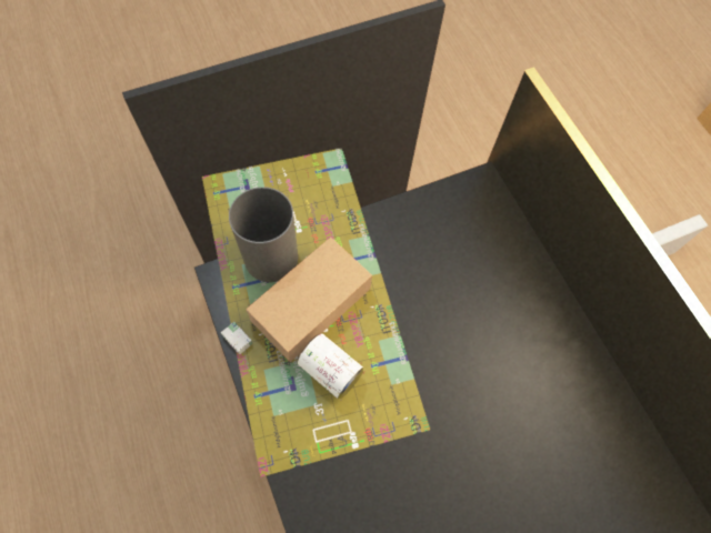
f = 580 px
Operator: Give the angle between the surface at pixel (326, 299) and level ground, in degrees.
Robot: 0°.
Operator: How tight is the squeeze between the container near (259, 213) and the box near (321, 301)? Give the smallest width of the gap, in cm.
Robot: 2.1 cm.
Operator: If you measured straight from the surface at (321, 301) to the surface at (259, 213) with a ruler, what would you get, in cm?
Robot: 22.2 cm.
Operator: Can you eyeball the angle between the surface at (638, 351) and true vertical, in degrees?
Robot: 0°.
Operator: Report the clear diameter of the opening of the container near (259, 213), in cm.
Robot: 11.4 cm.
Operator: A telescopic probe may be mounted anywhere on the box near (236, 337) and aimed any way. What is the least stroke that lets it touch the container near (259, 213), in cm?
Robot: 10.6 cm.
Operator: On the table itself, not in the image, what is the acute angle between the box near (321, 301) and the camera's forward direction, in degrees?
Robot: 41°.
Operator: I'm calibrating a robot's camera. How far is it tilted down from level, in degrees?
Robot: 66°.
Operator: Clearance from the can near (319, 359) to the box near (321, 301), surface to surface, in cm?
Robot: 0.9 cm.
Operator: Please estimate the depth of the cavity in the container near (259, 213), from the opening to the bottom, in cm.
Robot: 18.4 cm.
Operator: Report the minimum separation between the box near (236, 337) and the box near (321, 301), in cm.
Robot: 2.7 cm.
